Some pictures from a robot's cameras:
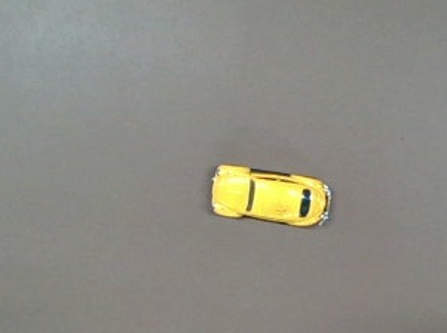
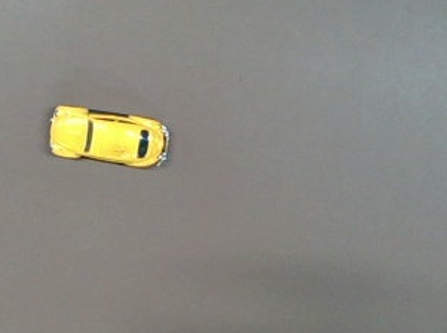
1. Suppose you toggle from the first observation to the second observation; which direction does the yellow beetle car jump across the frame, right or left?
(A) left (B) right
A
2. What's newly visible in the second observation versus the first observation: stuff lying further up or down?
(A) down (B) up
A
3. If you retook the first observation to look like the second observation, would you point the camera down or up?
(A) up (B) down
B
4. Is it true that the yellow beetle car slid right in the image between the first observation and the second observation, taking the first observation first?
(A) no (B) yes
A
